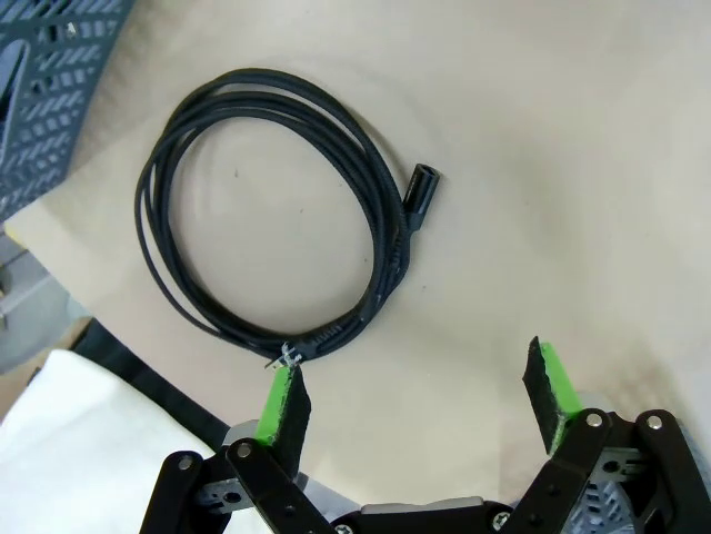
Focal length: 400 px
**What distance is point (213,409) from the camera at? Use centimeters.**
32.9

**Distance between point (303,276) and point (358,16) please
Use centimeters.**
15.0

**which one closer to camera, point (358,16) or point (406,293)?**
point (358,16)

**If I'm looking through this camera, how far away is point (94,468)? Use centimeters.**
24.8

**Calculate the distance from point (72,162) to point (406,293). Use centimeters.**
25.7

